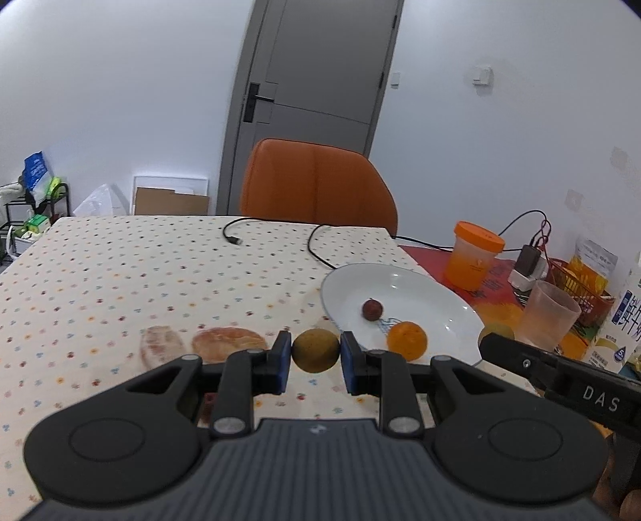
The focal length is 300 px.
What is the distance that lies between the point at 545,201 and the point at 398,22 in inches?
59.64

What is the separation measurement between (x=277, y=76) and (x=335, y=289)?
1547 millimetres

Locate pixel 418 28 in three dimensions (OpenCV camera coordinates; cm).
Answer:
(56.8, -136.3, 121.4)

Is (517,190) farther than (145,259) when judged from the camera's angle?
Yes

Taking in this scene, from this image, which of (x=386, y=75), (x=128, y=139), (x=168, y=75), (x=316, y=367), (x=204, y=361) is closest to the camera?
(x=316, y=367)

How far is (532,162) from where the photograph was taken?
0.735 meters

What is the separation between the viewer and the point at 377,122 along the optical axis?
168.0 centimetres

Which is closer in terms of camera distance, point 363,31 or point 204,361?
point 204,361

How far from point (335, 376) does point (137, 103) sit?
1747 millimetres

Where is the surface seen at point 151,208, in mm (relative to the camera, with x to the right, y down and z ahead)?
(-954, -344, 1495)

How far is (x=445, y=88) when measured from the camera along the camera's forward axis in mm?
1095

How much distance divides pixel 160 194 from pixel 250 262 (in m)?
1.386

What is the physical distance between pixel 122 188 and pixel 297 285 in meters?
1.621

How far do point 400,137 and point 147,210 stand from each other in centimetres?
147.7

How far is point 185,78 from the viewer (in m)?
1.275

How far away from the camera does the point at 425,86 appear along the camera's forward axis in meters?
1.236

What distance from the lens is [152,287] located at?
12.58 inches

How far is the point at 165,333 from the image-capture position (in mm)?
243

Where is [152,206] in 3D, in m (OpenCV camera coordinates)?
(-0.943, -0.354, 1.494)

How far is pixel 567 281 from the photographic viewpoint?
529mm

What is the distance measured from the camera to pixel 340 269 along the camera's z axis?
1.229 feet

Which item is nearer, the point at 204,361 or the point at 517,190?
the point at 204,361

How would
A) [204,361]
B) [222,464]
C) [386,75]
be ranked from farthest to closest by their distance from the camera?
1. [386,75]
2. [204,361]
3. [222,464]
